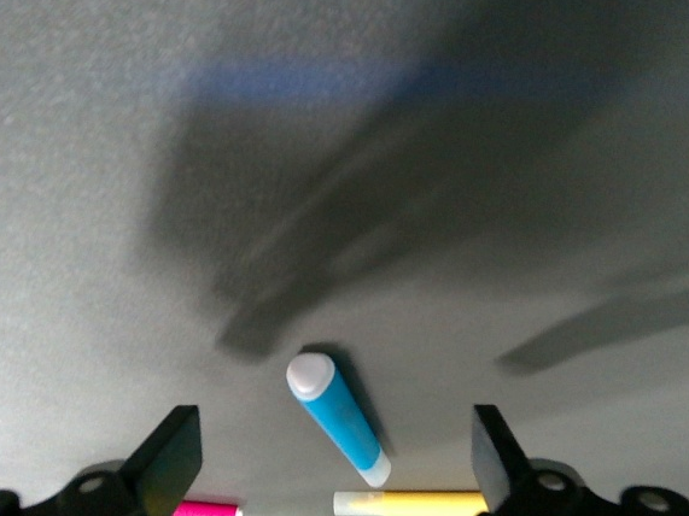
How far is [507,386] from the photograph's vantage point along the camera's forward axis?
0.512 feet

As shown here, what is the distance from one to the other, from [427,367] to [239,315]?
0.200 ft

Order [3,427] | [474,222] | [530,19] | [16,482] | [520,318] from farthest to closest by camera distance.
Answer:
1. [16,482]
2. [3,427]
3. [520,318]
4. [474,222]
5. [530,19]

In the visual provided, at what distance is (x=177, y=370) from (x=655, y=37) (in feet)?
0.510

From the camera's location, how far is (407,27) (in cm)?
6.1

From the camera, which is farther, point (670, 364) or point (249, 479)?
point (249, 479)

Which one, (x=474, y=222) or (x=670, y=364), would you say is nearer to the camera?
(x=474, y=222)

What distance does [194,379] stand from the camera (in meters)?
0.166

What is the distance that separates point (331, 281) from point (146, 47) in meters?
0.063

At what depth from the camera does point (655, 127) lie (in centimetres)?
7.1

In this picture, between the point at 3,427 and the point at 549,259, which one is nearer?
the point at 549,259

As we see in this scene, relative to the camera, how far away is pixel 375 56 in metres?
0.065

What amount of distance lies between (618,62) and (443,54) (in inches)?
0.97

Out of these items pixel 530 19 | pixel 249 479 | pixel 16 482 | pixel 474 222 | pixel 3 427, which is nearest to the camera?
pixel 530 19

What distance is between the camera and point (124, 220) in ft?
0.318

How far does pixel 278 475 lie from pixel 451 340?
0.200 m

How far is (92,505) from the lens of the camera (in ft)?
0.332

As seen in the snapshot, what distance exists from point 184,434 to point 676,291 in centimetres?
13.8

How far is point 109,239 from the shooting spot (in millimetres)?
103

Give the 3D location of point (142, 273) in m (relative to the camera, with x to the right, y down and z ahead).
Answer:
(-0.048, 0.004, 0.113)

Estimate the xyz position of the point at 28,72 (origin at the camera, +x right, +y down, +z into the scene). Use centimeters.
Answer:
(-4.7, -2.8, 7.0)

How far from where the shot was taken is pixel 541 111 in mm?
71

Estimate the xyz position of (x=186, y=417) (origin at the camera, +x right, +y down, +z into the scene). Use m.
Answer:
(-0.048, 0.049, 0.143)
